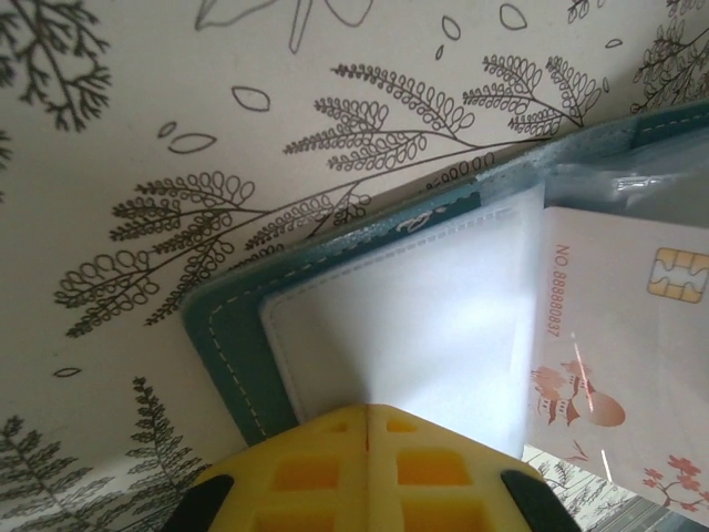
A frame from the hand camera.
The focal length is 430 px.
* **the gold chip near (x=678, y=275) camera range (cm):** 8
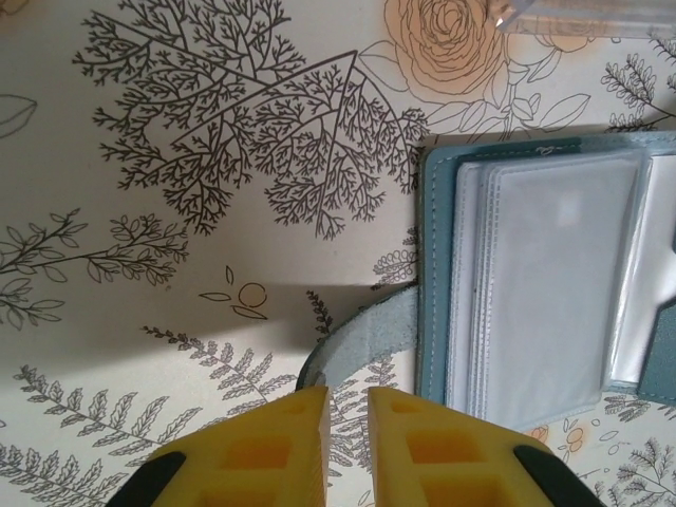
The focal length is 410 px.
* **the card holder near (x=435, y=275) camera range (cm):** 12
